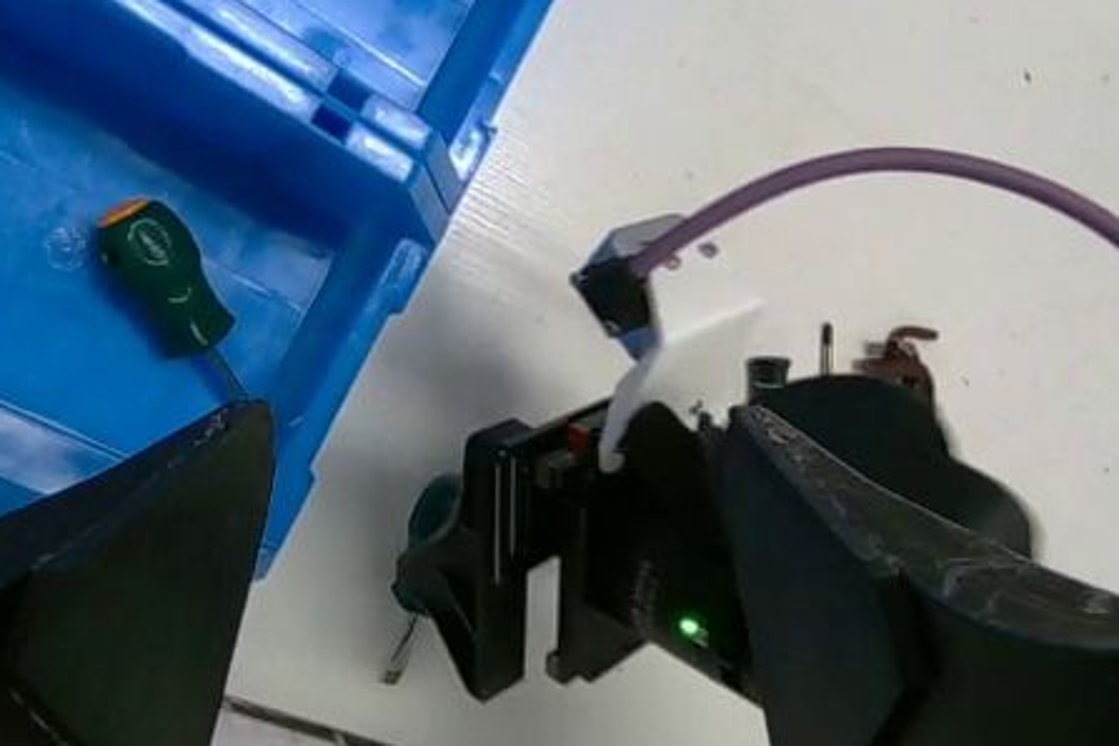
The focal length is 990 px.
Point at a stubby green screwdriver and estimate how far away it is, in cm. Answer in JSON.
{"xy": [151, 256], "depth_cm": 36.7}
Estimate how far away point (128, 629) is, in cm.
9.9
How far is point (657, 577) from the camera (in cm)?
30.5
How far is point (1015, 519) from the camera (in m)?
0.209
